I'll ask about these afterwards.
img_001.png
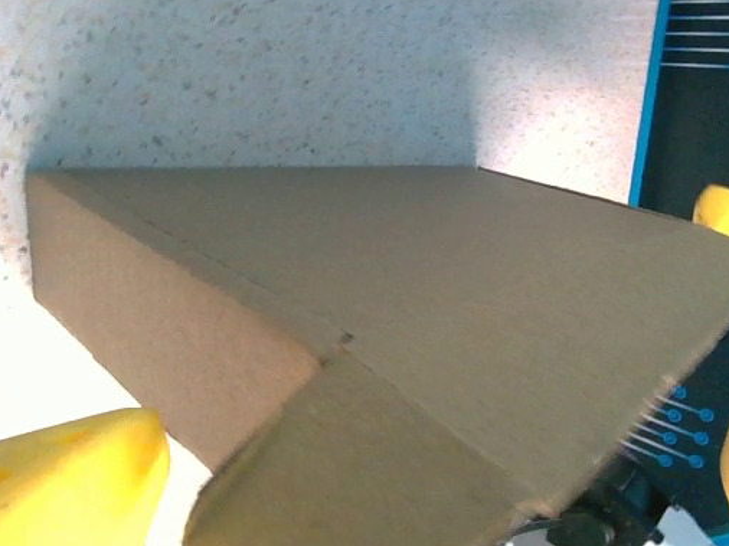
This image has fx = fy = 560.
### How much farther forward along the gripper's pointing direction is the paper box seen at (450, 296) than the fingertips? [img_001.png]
2 in

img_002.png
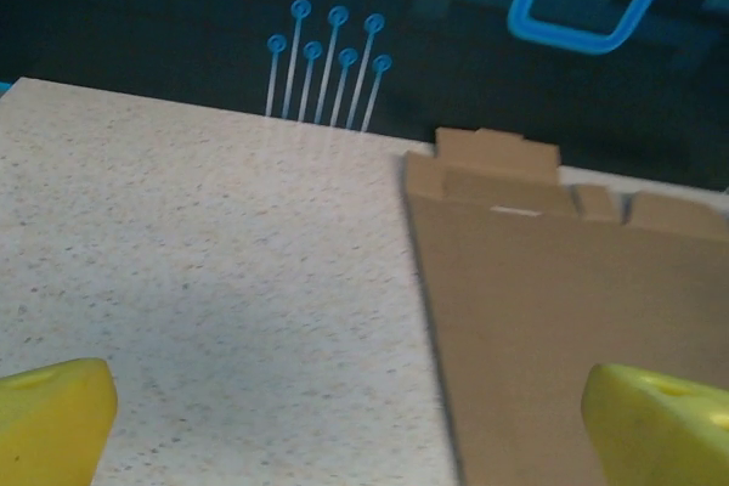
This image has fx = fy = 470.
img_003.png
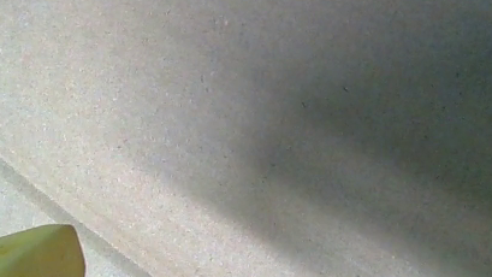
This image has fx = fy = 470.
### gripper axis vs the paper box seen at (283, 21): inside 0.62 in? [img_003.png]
Nope

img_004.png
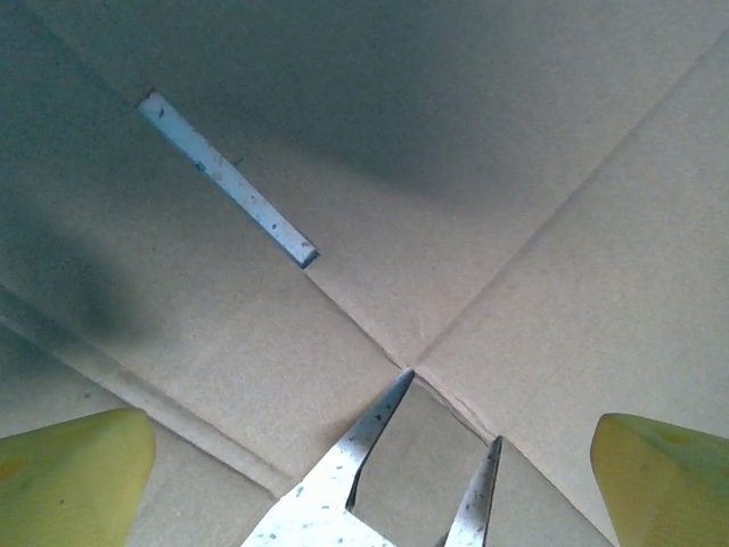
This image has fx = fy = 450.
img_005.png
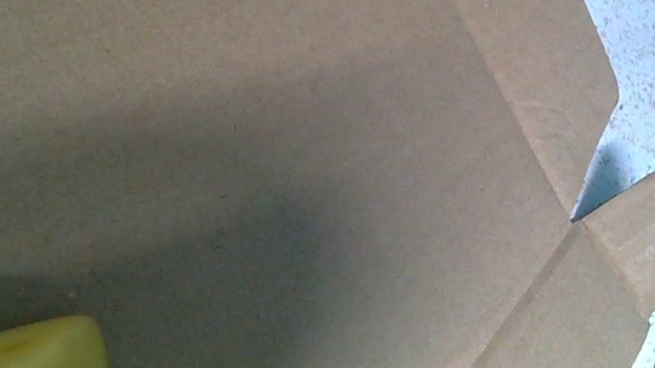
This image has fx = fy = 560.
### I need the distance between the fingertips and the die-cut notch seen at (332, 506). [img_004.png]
3 in

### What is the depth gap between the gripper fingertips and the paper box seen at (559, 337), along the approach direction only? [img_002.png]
9 in

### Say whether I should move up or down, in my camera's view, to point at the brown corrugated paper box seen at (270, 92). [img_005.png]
Up

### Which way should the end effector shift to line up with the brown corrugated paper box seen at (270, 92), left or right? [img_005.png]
Left

